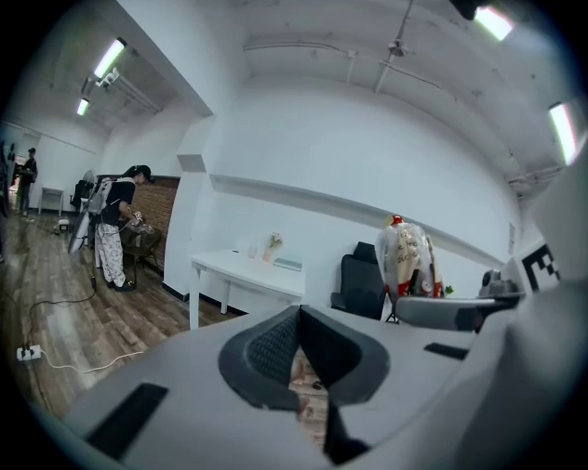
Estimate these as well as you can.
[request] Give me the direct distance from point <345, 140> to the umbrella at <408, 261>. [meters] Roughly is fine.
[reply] 1.48 metres.
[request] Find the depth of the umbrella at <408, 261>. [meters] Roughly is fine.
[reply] 0.14 metres.
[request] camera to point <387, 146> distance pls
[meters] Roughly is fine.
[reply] 1.14 metres.
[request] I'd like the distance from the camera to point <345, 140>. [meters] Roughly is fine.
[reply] 1.19 metres.
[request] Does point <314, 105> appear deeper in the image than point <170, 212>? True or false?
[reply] False.
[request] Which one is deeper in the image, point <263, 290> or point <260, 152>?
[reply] Point <260, 152>.
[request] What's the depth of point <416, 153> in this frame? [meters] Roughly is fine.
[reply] 1.11 metres.
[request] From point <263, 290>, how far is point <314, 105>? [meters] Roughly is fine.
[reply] 1.86 metres.
